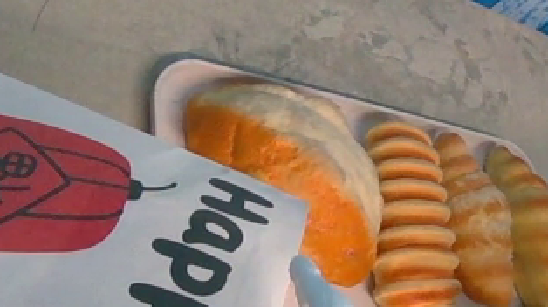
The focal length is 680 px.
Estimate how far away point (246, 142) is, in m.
0.387
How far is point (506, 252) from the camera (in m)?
0.520
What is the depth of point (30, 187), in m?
0.154
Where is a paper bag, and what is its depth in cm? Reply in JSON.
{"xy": [47, 295], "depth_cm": 13.8}
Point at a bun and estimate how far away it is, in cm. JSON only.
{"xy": [281, 136], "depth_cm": 38.9}
